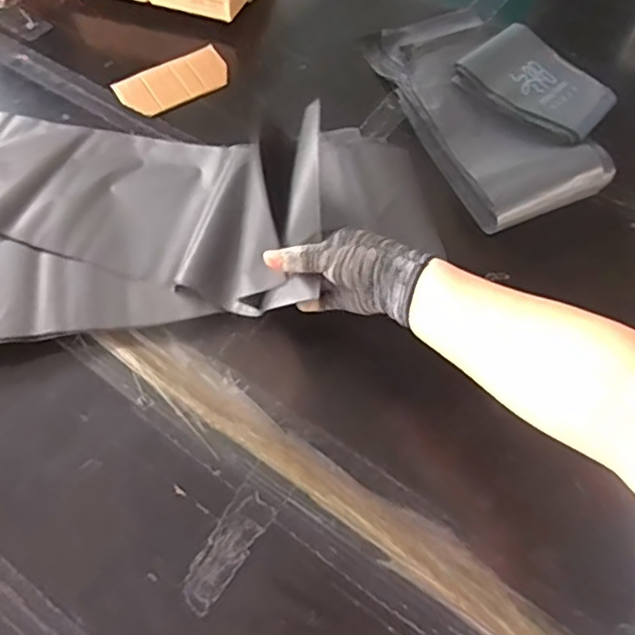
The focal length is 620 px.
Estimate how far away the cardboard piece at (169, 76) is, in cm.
87.8
